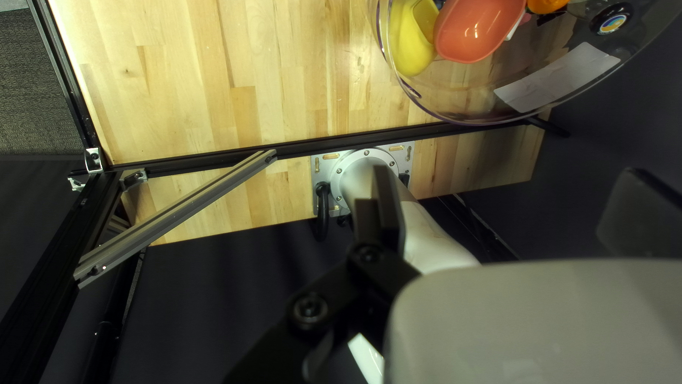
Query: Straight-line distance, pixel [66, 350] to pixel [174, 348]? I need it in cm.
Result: 18.2cm or so.
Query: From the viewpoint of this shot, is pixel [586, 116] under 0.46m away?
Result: no
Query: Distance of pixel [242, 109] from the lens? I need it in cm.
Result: 55.7cm, roughly.
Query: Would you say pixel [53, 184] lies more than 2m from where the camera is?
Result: no
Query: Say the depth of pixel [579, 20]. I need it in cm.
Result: 45.3cm from the camera.
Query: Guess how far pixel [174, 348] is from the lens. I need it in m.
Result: It's 0.709m away.
